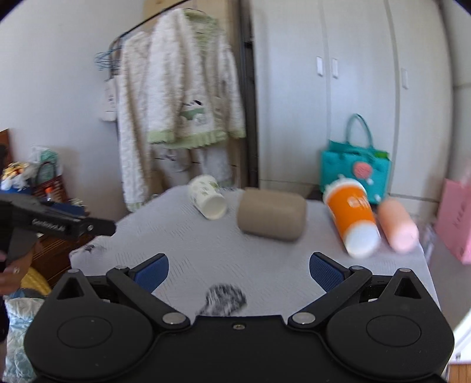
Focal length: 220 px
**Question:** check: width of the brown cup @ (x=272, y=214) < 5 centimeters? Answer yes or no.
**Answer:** no

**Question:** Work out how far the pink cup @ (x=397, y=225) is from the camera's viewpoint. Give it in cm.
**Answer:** 28.4

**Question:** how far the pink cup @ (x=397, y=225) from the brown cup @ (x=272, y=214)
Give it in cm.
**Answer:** 21.0

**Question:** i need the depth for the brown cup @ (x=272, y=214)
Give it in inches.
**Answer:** 12.9

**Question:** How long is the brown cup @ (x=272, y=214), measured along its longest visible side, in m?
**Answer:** 0.108

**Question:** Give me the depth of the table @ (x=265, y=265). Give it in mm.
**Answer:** 300

